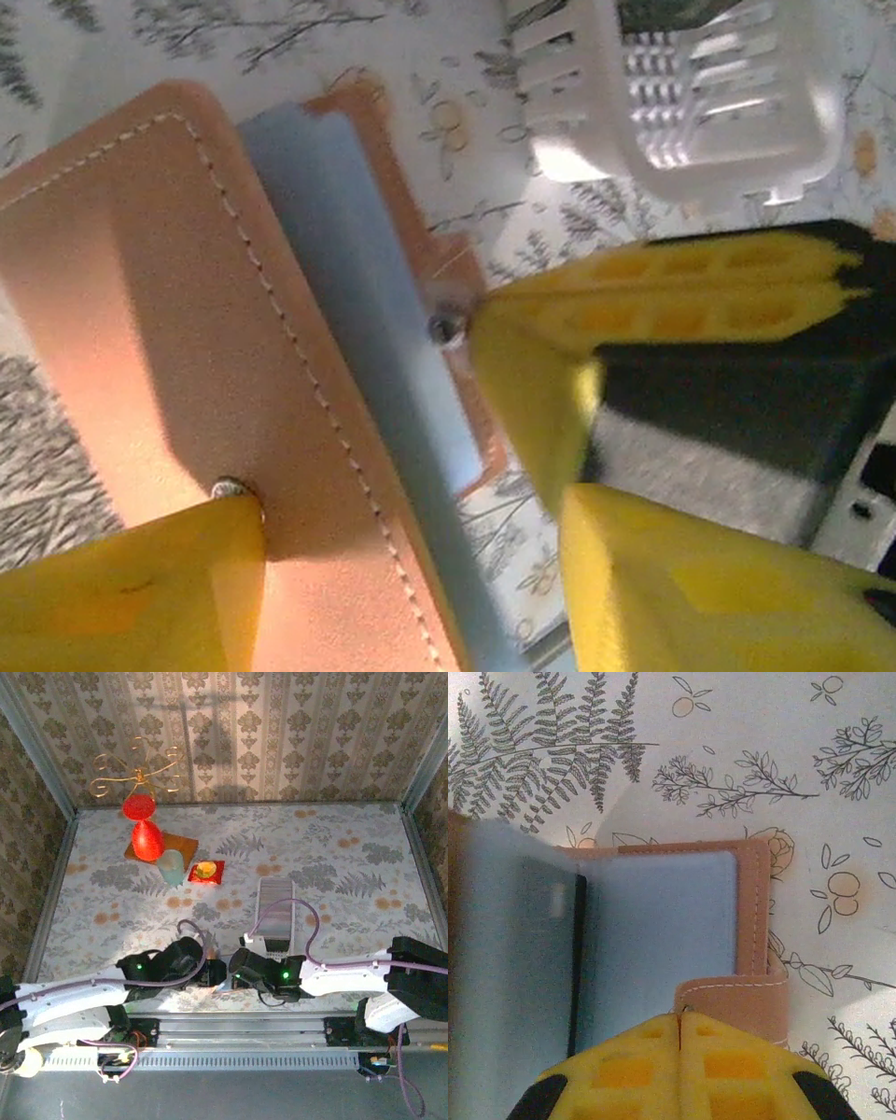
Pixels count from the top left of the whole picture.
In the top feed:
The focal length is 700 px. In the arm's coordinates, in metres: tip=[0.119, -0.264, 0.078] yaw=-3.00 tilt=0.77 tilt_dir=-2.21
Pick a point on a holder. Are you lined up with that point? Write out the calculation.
Holder: pixel (661, 56)
Where the gripper would land if it went straight down: (411, 524)
Gap right in the picture ≈ 0.138 m
Gap up in the picture ≈ 0.111 m
Picture right, in the arm's axes = (cos(yaw), sin(yaw)) = (cos(-3.00), sin(-3.00)) = (-0.990, -0.141)
Picture up, in the arm's axes = (-sin(yaw), cos(yaw)) = (0.141, -0.990)
Move = gap right · picture right + gap up · picture up = 0.138 · (-0.990, -0.141) + 0.111 · (0.141, -0.990) = (-0.121, -0.129) m
New position = tip + move = (0.119, -0.264) + (-0.121, -0.129) = (-0.002, -0.393) m
Distance to move = √((-0.121)² + (-0.129)²) = 0.177 m
Lined up (within 0.02 m)? 0.177 ≥ 0.02, so no
